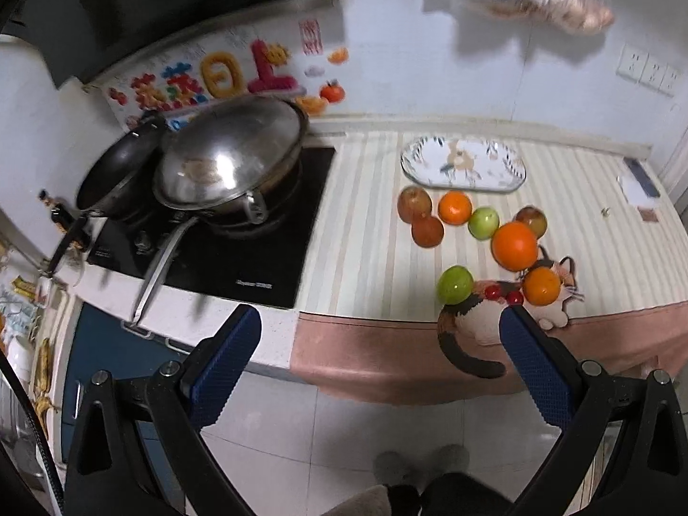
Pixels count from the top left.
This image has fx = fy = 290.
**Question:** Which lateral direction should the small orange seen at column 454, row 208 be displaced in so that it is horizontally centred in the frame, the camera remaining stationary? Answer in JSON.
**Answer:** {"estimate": "left"}

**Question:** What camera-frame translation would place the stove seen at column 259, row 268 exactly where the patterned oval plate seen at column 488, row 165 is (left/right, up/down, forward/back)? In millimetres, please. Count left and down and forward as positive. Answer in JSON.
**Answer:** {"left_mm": -465, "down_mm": -211, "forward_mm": 128}

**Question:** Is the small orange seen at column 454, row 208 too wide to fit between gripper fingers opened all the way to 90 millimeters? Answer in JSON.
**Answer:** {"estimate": false}

